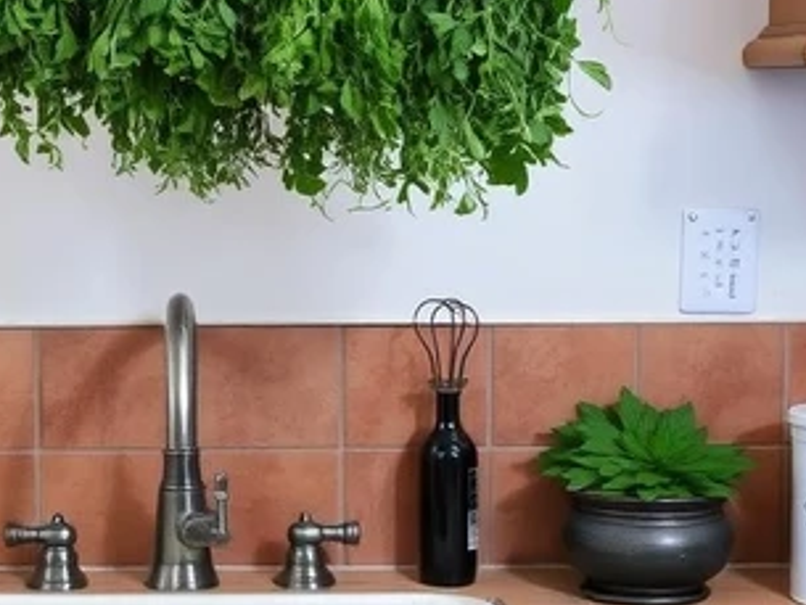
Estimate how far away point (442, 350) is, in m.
2.383
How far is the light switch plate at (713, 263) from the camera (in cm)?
236.9
